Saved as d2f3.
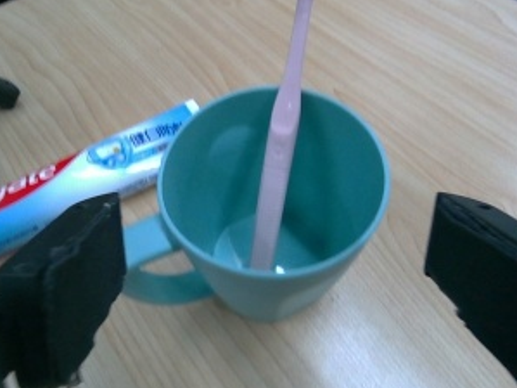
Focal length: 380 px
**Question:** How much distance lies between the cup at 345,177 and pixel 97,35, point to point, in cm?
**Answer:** 29.6 cm

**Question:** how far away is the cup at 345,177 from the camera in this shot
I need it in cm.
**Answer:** 17.7 cm

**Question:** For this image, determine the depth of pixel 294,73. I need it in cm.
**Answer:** 15.3 cm

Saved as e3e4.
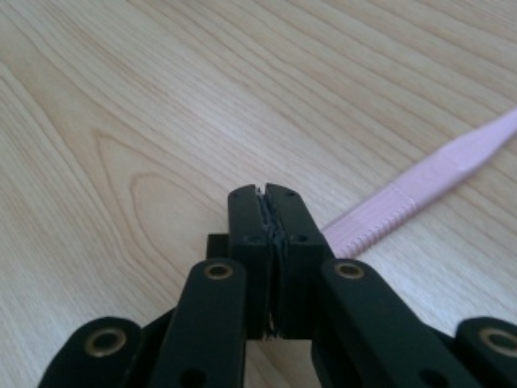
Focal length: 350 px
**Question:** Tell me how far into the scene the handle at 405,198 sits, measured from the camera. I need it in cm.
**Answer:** 12.0 cm

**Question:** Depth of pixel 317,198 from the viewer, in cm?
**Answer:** 12.4 cm

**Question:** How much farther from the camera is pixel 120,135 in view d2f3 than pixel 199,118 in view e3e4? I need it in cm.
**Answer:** 11.2 cm

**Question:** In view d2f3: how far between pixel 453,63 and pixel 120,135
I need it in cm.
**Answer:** 27.2 cm

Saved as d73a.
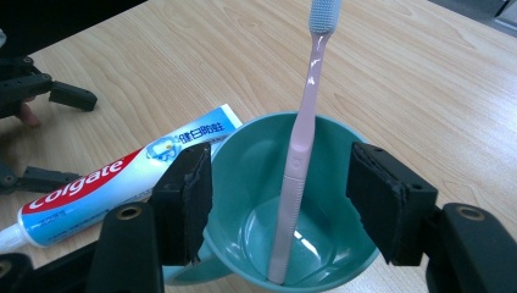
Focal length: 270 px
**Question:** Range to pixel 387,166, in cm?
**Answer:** 8.1 cm

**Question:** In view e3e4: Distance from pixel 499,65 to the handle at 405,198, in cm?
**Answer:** 6.4 cm

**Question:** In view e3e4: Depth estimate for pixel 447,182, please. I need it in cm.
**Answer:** 12.1 cm

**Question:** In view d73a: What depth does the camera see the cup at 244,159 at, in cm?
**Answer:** 16.1 cm

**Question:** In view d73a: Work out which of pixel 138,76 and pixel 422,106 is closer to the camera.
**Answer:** Pixel 422,106

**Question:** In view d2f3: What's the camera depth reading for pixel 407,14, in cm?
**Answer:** 35.0 cm

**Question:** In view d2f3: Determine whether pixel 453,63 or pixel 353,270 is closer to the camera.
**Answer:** Pixel 353,270

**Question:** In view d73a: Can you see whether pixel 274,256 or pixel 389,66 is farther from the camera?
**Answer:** Pixel 389,66

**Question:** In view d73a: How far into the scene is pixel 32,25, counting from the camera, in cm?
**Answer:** 42.9 cm

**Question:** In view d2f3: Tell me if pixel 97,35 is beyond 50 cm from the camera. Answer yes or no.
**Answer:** No

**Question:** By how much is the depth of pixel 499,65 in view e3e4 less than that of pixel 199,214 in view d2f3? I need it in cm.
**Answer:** 6.0 cm

